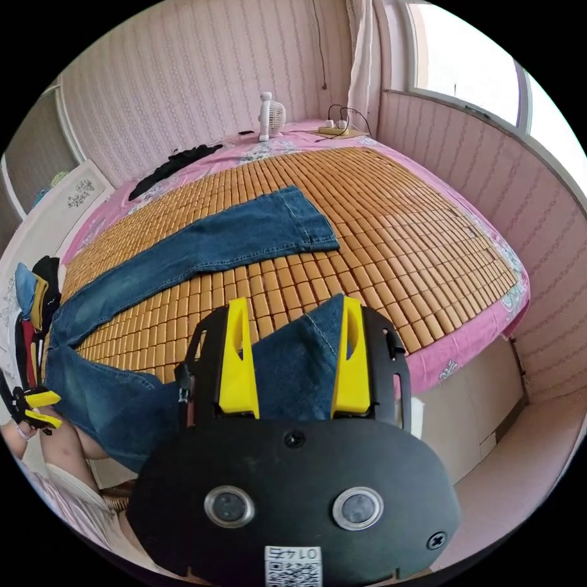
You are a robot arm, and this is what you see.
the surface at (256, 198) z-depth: 47cm
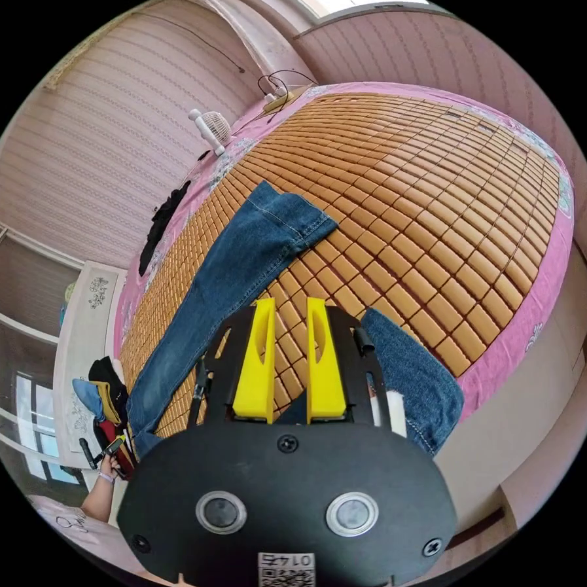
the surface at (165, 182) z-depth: 133cm
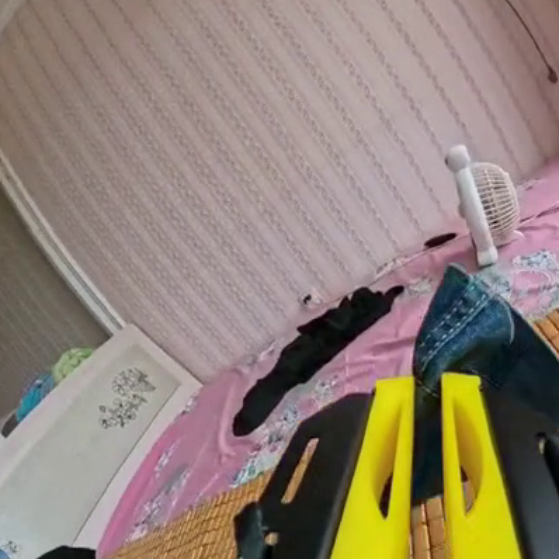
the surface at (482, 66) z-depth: 151cm
